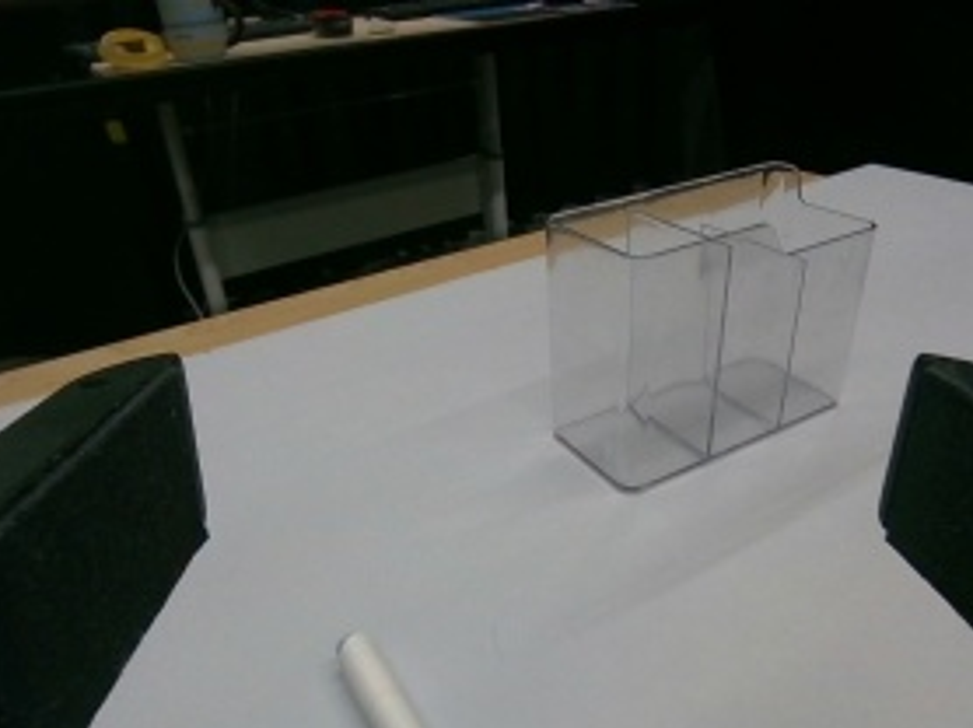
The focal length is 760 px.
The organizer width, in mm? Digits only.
133
